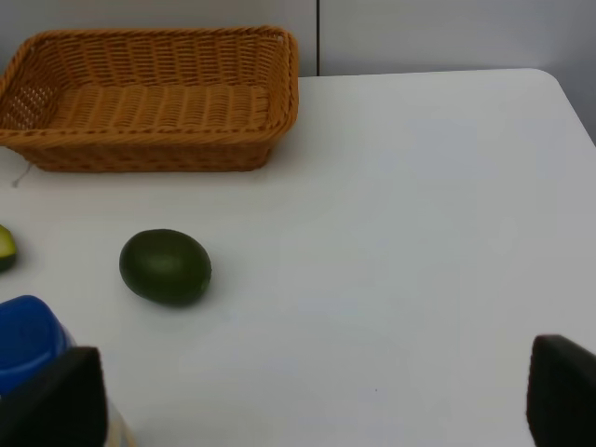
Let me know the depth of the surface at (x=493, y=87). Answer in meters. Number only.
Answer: 0.662
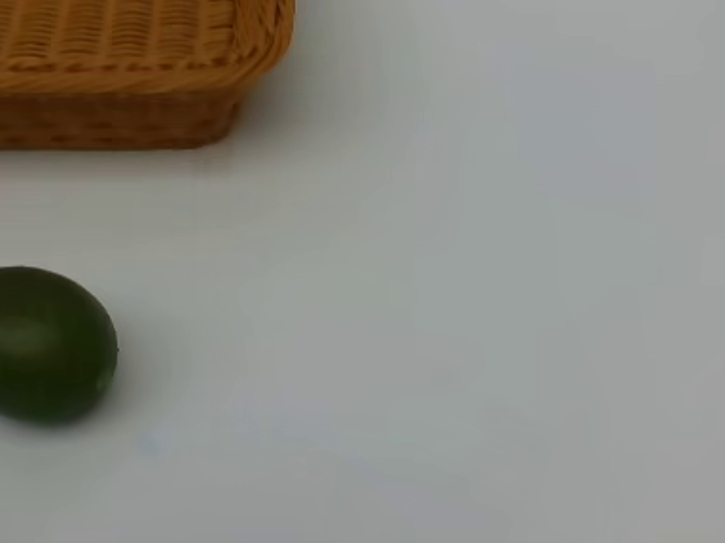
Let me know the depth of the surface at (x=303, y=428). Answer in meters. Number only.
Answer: 0.456
